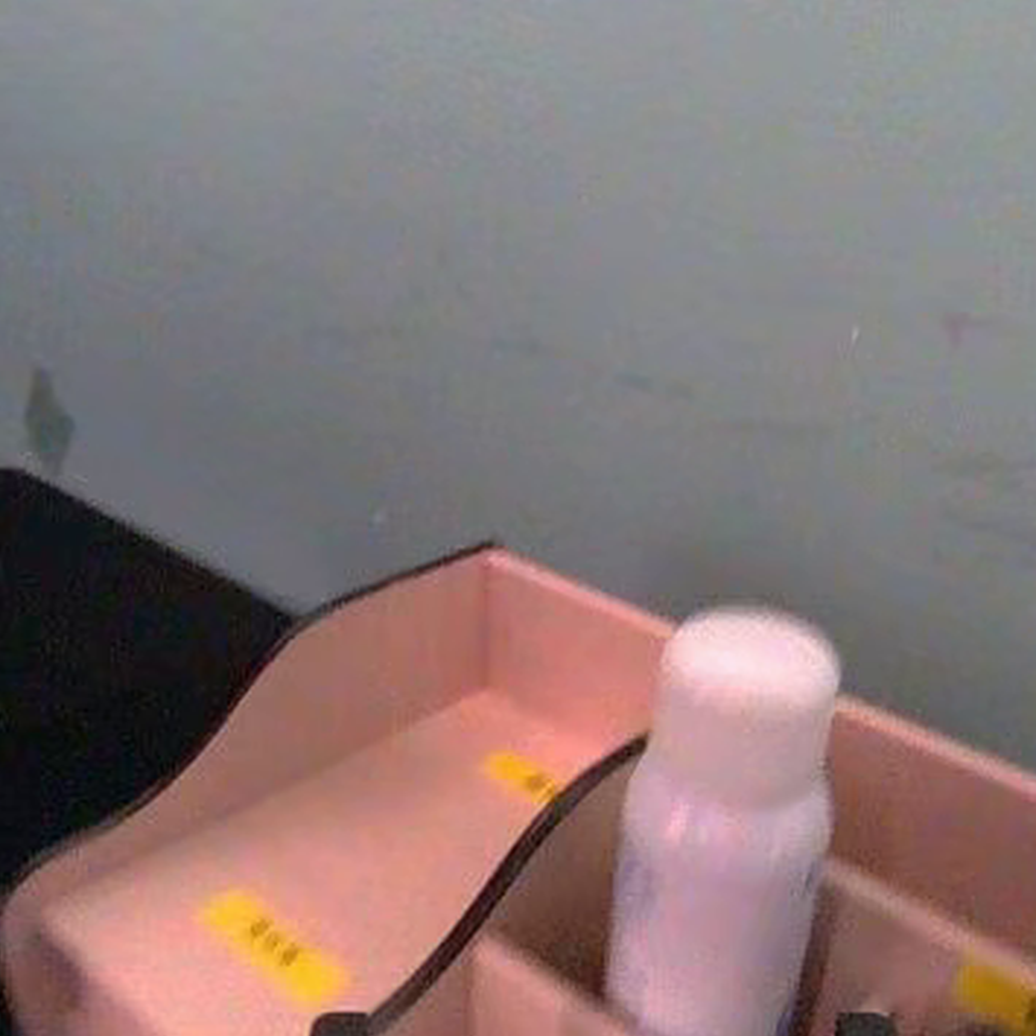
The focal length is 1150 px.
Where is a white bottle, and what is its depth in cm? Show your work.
Pixel: (725, 830)
Edge pixels: (623, 824), (817, 865)
Apparent size = sqrt((817 - 623)^2 + (865 - 824)^2) = 198 px
Real size ≈ 4.0 cm
Depth = focal length * real size / apparent size = 1150 * 4.0 / 198 = 23.2 cm
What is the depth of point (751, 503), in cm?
42.4
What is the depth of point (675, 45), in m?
0.38
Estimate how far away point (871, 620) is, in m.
0.41
